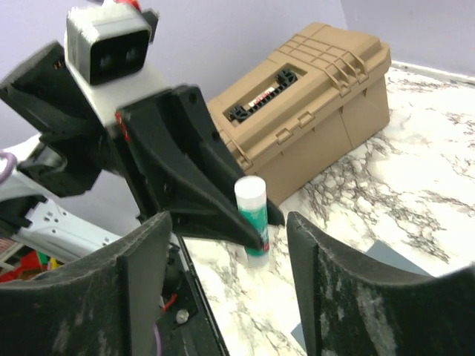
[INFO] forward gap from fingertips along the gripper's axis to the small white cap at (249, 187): 3.6 centimetres
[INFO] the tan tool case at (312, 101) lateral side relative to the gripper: right
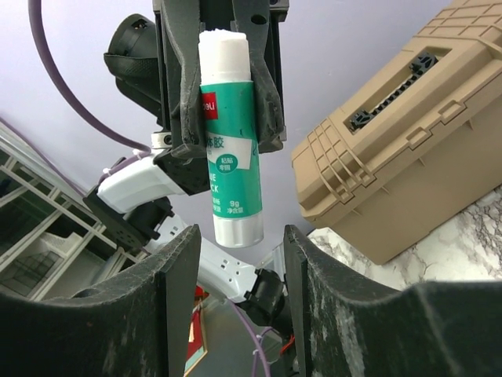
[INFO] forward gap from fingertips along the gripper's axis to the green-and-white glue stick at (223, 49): 1.5 centimetres
